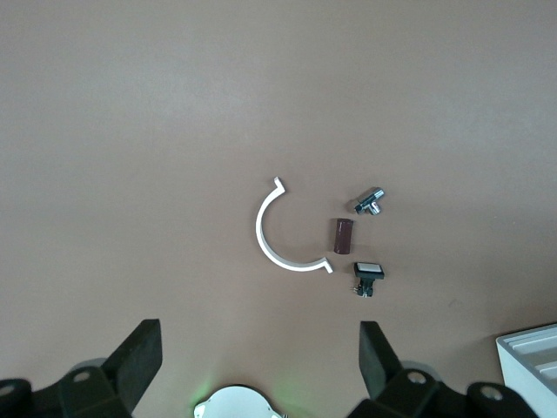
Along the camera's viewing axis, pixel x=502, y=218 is 60.2 cm out.
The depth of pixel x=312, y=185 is 60.7 cm.
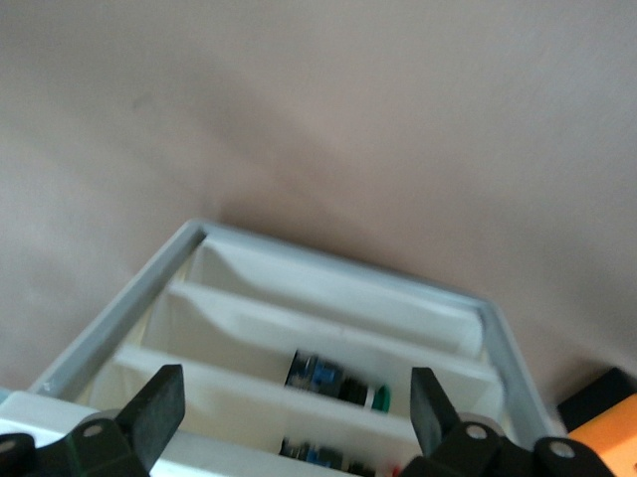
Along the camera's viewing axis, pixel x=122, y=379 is 22.3 cm out.
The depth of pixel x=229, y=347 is 30.2 cm.
